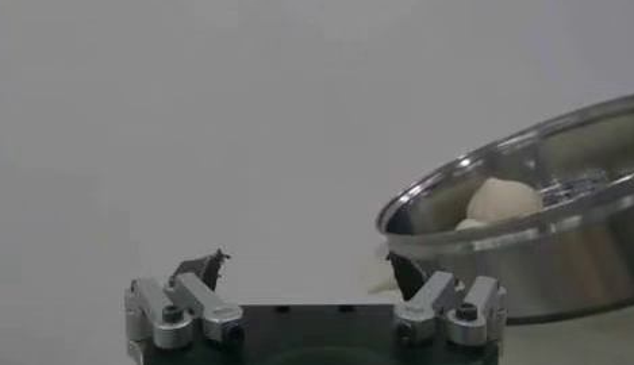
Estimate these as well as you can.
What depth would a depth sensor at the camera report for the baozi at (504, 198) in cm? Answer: 45.6
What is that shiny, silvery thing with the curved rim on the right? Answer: It is a round metal pot or steamer.
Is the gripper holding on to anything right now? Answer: No, nothing
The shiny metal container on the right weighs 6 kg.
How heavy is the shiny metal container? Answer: The shiny metal container weighs 6 kg.
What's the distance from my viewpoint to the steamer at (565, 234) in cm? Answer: 28.4
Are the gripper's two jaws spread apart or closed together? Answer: The two jaws are spread apart.
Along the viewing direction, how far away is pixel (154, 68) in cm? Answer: 61.2
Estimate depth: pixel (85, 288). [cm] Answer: 61.6
